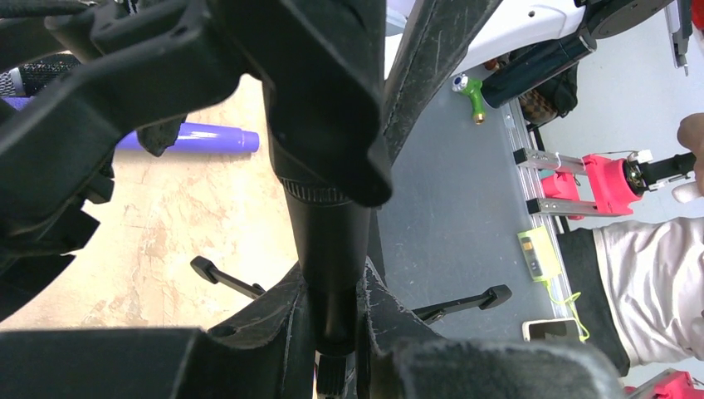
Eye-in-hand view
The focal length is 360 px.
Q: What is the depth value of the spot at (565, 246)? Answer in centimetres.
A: It's 95.5 cm away.
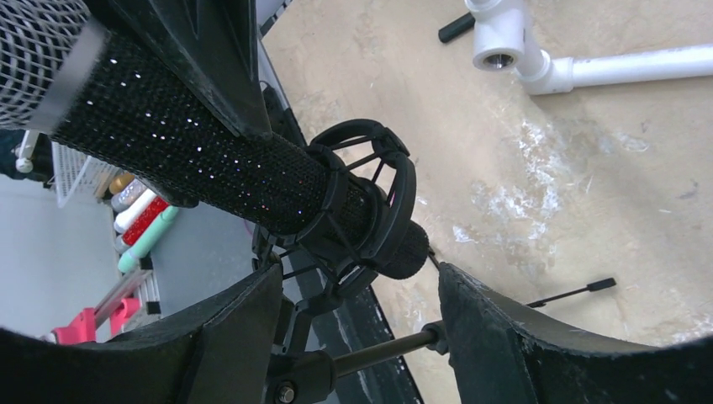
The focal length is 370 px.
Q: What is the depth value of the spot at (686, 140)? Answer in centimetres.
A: It's 31.7 cm away.
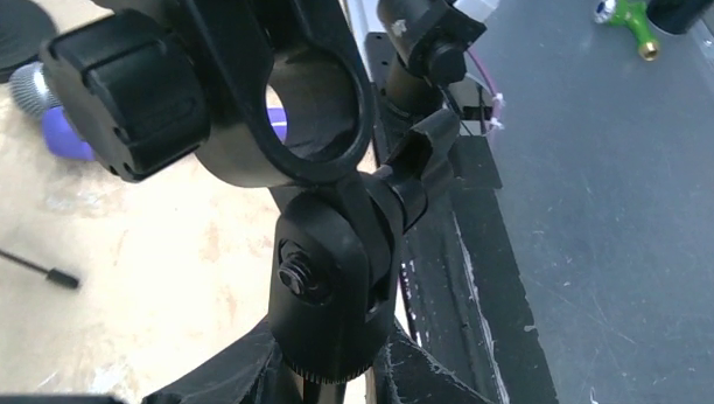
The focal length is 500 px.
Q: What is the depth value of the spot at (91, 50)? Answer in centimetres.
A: It's 6.5 cm away.
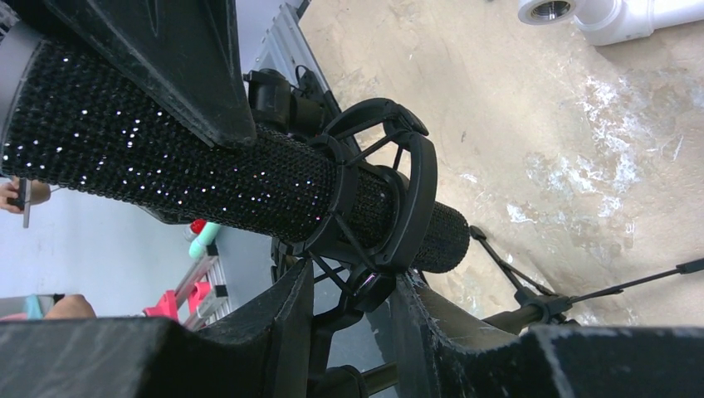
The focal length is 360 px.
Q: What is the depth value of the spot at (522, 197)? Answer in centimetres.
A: It's 37.4 cm away.
